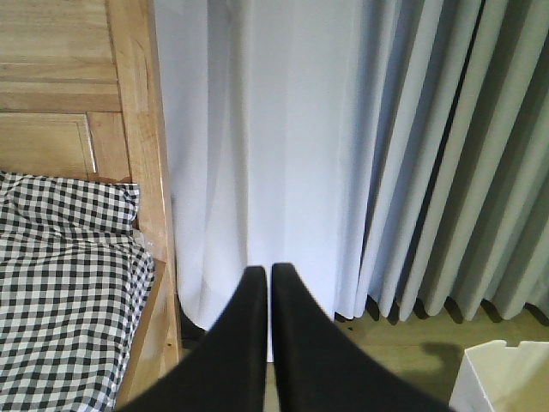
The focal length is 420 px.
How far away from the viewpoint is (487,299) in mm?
1430

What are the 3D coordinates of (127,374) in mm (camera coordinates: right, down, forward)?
(-216, 294, 673)

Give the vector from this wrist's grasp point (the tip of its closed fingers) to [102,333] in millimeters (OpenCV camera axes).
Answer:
(-234, 180, 496)

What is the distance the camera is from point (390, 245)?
122.4cm

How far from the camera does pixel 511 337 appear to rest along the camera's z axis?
131.2 centimetres

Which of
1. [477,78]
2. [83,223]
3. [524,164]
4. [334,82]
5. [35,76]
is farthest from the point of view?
[524,164]

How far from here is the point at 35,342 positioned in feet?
1.936

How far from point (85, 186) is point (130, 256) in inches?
6.59

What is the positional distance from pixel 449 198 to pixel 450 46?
0.430 m

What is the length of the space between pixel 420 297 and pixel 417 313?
0.068m

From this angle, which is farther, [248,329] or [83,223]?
[83,223]

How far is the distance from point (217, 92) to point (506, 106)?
677mm

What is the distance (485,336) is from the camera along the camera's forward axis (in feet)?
4.300

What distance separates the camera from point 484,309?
1408 millimetres

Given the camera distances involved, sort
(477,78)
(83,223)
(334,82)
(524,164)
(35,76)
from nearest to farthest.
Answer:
1. (35,76)
2. (83,223)
3. (334,82)
4. (477,78)
5. (524,164)

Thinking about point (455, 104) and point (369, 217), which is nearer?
point (455, 104)

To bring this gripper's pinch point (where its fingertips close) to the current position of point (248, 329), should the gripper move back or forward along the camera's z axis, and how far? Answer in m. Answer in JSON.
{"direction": "back", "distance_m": 0.037}

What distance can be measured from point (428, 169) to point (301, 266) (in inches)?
15.79

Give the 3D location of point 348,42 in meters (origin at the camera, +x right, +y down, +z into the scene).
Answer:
(0.166, -0.288, 0.844)

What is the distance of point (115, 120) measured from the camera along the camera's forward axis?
0.789m

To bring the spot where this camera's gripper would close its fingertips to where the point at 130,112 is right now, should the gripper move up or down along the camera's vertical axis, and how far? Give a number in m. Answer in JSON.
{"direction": "up", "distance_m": 0.167}

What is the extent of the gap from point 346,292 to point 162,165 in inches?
27.61

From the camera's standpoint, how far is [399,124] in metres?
1.007

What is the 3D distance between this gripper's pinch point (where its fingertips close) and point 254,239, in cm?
84.3

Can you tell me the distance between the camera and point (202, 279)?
101.3cm

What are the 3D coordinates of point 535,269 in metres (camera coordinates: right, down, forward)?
(0.789, 0.239, 1.249)

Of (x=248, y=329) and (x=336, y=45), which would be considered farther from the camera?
(x=336, y=45)
